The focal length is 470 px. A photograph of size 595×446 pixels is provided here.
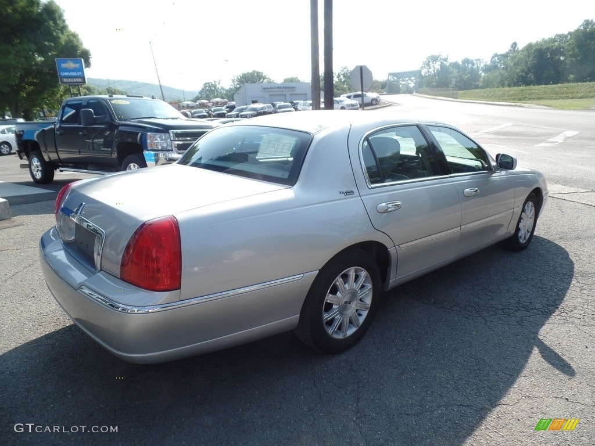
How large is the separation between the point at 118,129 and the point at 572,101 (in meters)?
47.4

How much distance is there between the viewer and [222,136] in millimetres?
4043

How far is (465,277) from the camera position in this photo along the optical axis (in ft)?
15.4

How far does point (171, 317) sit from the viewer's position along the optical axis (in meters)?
2.46

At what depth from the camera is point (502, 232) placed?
4.86m

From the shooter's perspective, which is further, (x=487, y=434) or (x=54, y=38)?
(x=54, y=38)

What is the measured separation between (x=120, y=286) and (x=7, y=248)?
4.01 m

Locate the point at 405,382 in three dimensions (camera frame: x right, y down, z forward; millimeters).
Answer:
(684, 1012, 2973)

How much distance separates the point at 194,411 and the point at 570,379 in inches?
93.2

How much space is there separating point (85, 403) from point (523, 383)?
2683 millimetres

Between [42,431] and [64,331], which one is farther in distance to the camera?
[64,331]

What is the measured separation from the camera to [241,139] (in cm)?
382

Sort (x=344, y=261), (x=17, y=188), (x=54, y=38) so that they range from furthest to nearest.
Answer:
(x=54, y=38)
(x=17, y=188)
(x=344, y=261)

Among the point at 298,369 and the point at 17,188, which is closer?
the point at 298,369

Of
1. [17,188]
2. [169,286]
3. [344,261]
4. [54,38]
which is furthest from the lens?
[54,38]

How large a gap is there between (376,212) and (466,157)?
172cm

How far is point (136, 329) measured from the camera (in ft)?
7.98

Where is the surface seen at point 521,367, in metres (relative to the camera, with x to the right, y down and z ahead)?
(1.50, 0.97, 3.13)

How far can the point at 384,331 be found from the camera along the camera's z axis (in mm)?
3646

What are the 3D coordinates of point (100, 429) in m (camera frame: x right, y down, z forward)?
(-1.07, 1.12, 2.55)

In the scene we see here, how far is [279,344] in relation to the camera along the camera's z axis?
348 centimetres

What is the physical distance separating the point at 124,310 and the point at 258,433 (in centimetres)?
98

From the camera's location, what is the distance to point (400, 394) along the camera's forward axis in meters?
2.86
